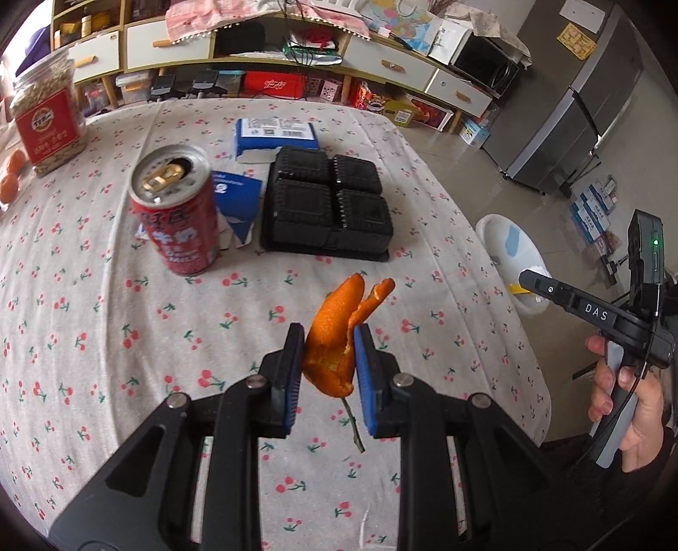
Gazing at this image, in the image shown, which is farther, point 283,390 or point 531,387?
point 531,387

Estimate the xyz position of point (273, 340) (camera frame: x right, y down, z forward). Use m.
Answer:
(-0.037, 0.051, 0.171)

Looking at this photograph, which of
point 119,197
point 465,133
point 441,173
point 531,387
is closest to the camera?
point 119,197

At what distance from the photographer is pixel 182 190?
11.4 cm

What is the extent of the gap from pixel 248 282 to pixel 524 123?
1.765 m

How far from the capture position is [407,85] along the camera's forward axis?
3.344 feet

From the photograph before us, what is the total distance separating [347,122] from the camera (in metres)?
0.351

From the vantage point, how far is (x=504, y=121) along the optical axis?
119.6 centimetres

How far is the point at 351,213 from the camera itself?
20.6cm

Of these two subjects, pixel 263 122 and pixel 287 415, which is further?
pixel 263 122

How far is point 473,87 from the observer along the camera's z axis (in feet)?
3.331

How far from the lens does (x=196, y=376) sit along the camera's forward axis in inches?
5.61

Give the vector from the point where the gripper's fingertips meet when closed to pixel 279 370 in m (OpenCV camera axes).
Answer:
(-0.016, 0.001, -0.047)

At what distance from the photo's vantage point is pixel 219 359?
0.153m

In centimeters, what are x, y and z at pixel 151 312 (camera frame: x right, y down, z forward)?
(-12.5, 3.2, 15.3)

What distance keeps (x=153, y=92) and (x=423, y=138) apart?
4.190 feet

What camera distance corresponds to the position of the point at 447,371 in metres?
0.192

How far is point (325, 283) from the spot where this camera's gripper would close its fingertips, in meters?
0.078

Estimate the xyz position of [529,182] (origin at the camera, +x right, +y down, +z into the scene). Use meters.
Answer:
(1.412, -0.587, 1.347)

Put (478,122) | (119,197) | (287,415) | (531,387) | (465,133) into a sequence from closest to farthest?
(287,415)
(119,197)
(531,387)
(478,122)
(465,133)

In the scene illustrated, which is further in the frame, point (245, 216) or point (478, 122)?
point (478, 122)

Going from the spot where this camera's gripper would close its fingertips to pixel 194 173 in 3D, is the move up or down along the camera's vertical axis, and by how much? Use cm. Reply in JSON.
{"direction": "up", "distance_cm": 8.5}

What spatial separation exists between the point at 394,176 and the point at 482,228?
0.166 metres

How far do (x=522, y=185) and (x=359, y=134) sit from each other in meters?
1.782

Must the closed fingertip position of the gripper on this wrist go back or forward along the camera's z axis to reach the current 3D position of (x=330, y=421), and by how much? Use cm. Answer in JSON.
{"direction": "forward", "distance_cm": 2.1}

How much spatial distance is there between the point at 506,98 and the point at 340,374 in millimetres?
1896

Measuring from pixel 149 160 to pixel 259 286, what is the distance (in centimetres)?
11.8
